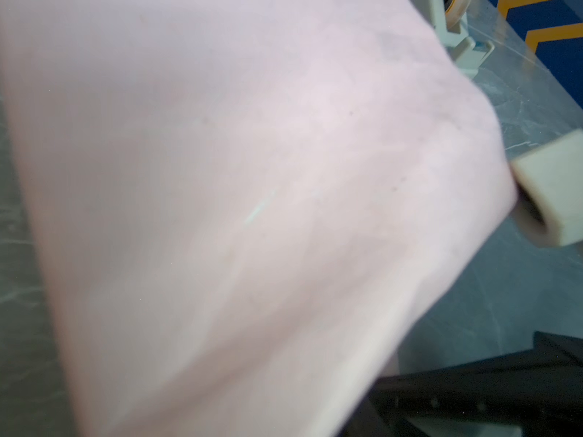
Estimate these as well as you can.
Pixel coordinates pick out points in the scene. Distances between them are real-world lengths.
measured distance the spot at (2, 309) to the spot at (550, 161)	7.4 inches
the spot at (433, 341) observed depth	5.6 inches
distance from the spot at (370, 405) to the spot at (552, 106)	18.9 inches
